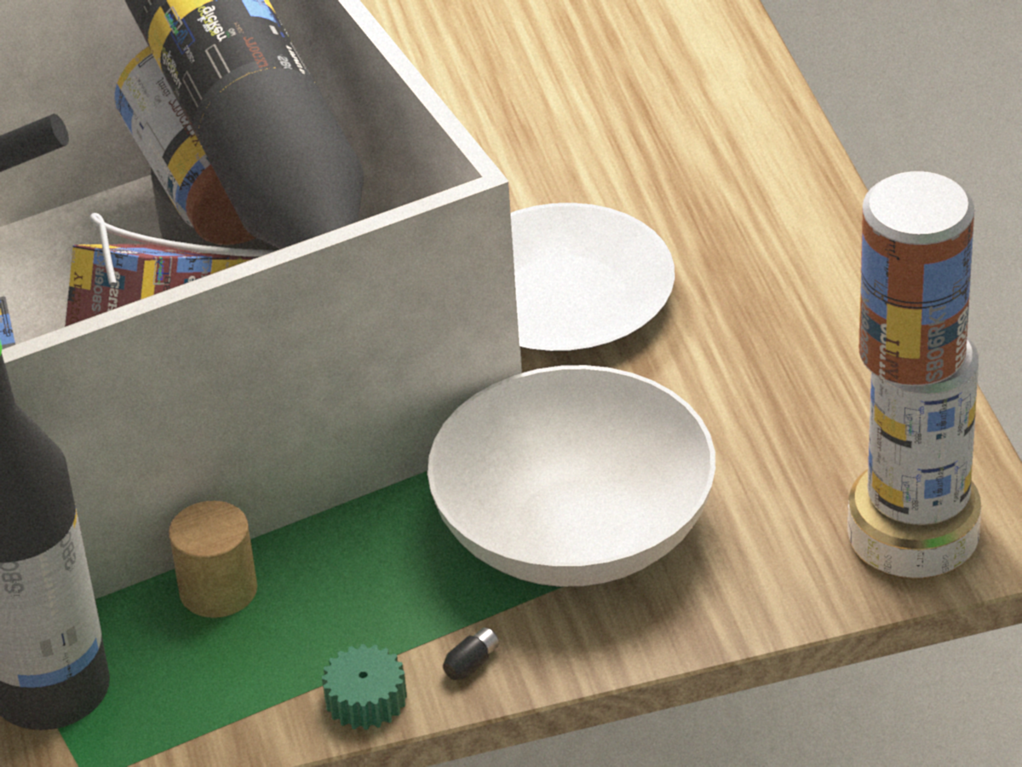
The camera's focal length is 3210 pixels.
### Distance from camera to point (60, 451): does it exceed 500 centimeters? True or false?
false

### what depth is the bottle seen at (255, 115) at
Report lengths in centimeters.
~212 centimeters

### Find the real distance, not the image one, between point (380, 81) and the bowl seen at (571, 474). Report lengths in centimeters.
~29 centimeters

### How far is point (388, 326) from where the picture was taken, in centimeters?
~207 centimeters

### i need the depth for the bowl seen at (571, 474)
Report lengths in centimeters.
~215 centimeters

### depth from camera for point (380, 81)
Report lengths in centimeters.
~217 centimeters

### does the camera sit more than 400 centimeters from the plate seen at (585, 274)
True or false?
false

